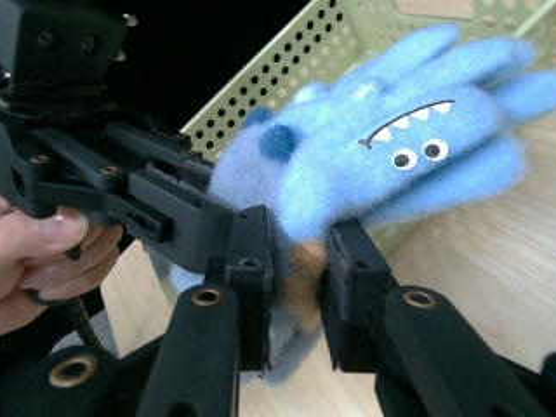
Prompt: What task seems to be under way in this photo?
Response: A gripper seems to be picking up or moving a soft, fuzzy item near a basket.

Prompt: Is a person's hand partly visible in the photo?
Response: Yes, part of a person's hand can be seen at the left edge.

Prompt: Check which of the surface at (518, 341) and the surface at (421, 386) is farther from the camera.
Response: surface at (518, 341)

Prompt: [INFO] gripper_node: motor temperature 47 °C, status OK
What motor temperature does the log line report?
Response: The log line reports a motor temperature of 47 °C.

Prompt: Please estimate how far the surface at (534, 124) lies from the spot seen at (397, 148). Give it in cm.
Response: 24.0

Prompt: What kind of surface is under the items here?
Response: They are on a light wood-look surface.

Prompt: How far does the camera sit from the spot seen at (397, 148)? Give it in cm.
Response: 8.7

